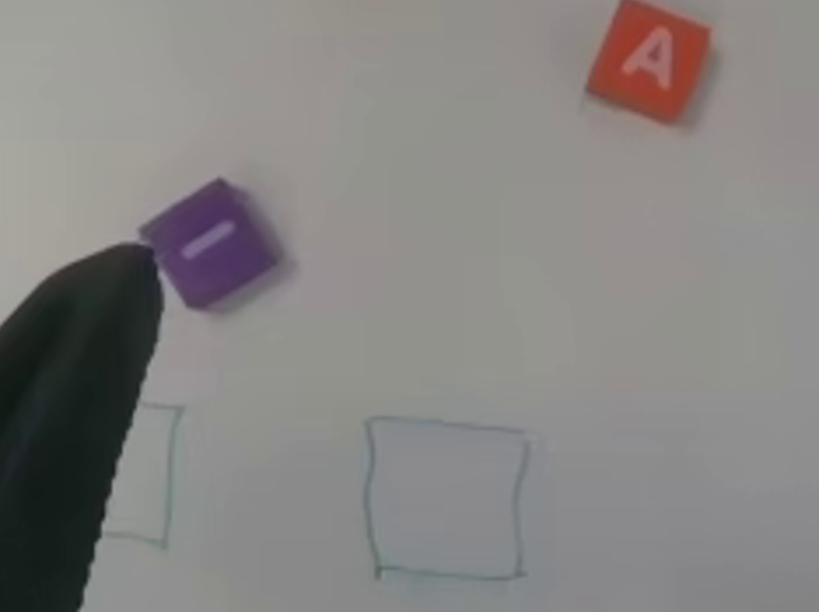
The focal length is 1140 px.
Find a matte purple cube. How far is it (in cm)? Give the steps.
Location: (204, 239)
Edges: (183, 204), (239, 288)
Apparent size = sqrt((239 - 183)^2 + (288 - 204)^2) = 101 px
Actual size ≈ 3.1 cm
Distance from the camera = focal length * actual size / apparent size = 1140 * 3.1 / 101 = 35.0 cm
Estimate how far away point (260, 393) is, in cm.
35.9
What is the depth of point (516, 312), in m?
0.36
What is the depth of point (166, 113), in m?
0.36
